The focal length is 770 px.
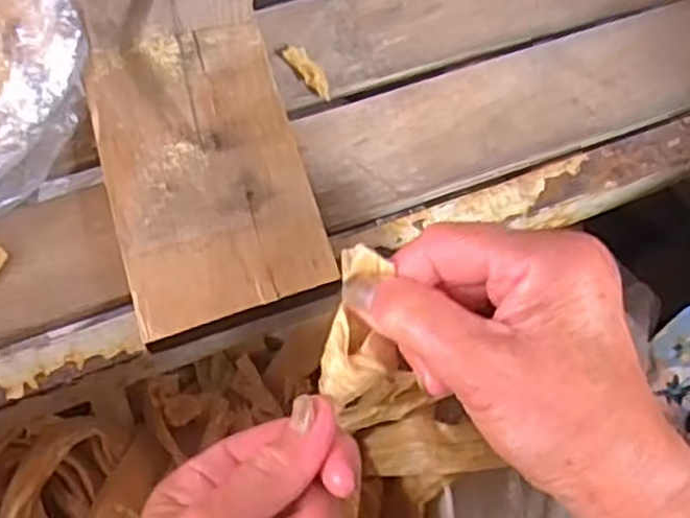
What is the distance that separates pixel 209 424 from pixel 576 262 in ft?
0.850

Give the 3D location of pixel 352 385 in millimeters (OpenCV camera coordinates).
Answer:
(2, 42, 257)

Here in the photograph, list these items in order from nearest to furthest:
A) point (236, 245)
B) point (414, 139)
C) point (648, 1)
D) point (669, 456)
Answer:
1. point (669, 456)
2. point (236, 245)
3. point (414, 139)
4. point (648, 1)

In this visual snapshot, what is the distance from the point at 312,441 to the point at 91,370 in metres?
0.121

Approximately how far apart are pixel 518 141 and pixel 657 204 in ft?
1.393

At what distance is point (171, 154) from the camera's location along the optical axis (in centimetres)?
33.8

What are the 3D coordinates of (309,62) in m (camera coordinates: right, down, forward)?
(-0.018, -0.097, 0.382)

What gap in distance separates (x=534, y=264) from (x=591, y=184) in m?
0.153

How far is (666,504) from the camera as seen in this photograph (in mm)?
220

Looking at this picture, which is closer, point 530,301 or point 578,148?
point 530,301

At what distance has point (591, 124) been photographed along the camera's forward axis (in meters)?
0.385

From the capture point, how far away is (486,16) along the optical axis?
0.412 metres

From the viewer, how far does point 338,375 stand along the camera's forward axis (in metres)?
0.258

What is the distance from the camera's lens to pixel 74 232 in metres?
0.344

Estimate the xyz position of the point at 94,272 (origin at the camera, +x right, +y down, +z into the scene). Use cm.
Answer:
(-11.1, 0.6, 33.8)

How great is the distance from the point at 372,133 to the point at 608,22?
14.3cm

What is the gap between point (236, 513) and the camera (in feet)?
0.762

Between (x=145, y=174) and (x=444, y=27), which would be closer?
(x=145, y=174)

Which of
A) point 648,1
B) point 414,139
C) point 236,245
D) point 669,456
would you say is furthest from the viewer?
point 648,1

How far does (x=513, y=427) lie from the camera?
0.229m

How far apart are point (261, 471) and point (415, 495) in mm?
202

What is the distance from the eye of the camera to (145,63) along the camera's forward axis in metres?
0.355

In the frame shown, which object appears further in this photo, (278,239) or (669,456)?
(278,239)
